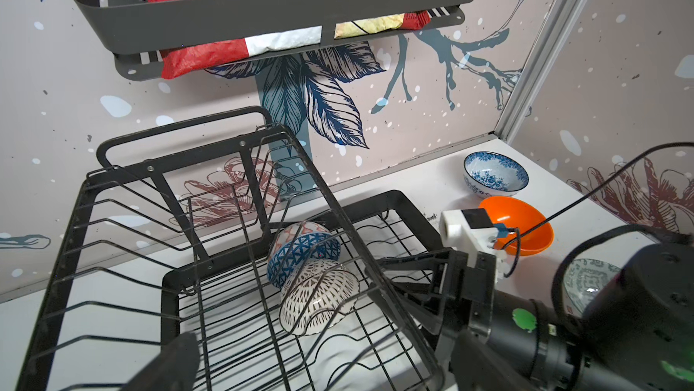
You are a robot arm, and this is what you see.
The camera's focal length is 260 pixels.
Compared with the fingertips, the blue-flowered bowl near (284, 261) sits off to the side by 0.051 m left.
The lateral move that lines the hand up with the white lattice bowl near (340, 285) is 0.024 m right.
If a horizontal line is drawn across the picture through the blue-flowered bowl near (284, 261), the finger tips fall below it.
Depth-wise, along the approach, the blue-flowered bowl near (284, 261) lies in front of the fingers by 0.210 m.
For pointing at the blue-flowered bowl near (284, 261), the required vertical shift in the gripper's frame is down.
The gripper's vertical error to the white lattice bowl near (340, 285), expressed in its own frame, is 0.164 m down.
